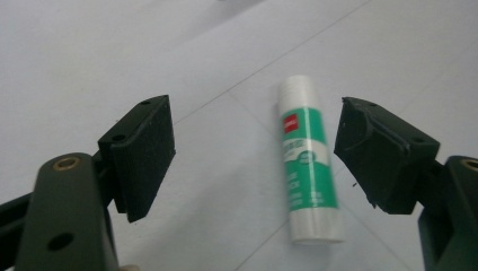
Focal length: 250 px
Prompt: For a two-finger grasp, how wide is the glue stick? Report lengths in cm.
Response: 2.4

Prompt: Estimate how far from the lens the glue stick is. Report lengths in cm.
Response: 12.6

